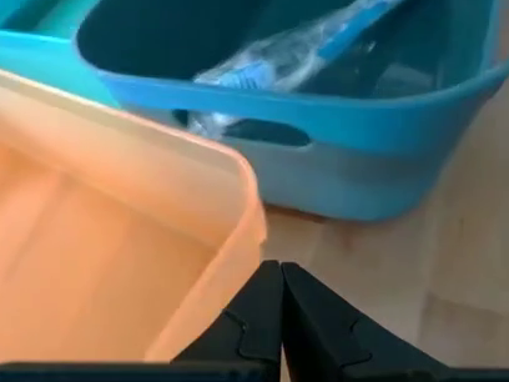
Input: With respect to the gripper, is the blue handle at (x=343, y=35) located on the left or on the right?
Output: Right.
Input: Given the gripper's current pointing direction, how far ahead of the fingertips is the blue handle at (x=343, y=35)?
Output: Approximately 11 cm.
